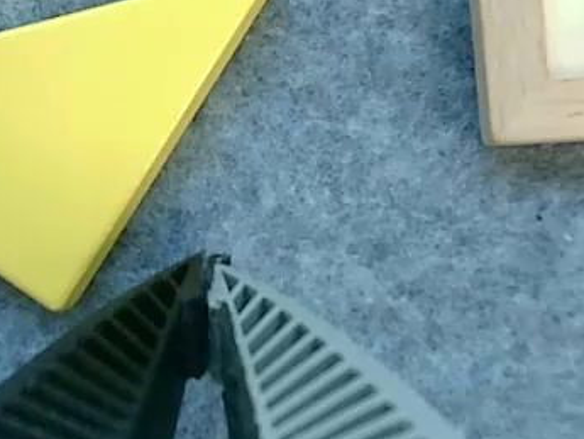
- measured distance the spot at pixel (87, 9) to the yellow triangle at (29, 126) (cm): 2.4
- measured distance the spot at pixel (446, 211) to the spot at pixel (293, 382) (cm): 4.7
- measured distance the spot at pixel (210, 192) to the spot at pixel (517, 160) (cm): 5.1
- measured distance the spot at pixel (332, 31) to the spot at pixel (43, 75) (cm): 4.9
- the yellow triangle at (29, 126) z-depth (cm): 12.1
